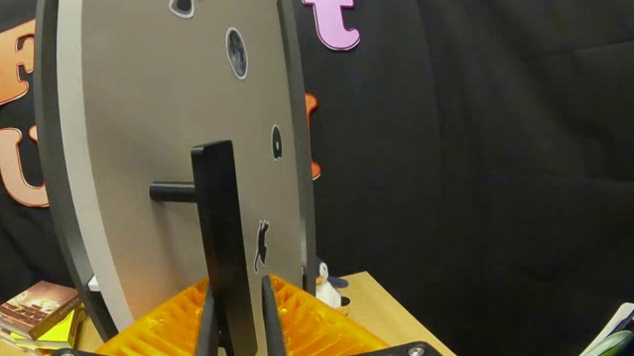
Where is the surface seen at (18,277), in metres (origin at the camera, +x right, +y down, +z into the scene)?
(-0.881, 0.405, 0.644)

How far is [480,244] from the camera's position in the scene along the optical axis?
2.882 feet

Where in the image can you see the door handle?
(223, 250)

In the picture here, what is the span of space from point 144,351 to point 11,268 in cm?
104.8

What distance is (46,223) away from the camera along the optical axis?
0.664 metres

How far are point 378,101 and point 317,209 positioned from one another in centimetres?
37.0

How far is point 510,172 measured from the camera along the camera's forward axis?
2.531 ft

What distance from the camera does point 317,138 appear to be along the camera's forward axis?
32.79 inches

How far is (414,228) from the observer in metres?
0.957

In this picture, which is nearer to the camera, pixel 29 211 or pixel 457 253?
pixel 29 211

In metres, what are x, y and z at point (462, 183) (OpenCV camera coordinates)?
(0.440, 0.031, 0.907)

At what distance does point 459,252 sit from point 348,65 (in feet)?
2.369

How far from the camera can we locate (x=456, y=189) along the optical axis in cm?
92.4

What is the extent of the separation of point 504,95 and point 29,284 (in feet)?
4.990

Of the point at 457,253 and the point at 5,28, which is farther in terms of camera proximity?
the point at 457,253

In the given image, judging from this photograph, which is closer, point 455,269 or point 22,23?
point 22,23

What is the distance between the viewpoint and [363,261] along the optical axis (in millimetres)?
941

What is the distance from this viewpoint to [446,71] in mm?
866
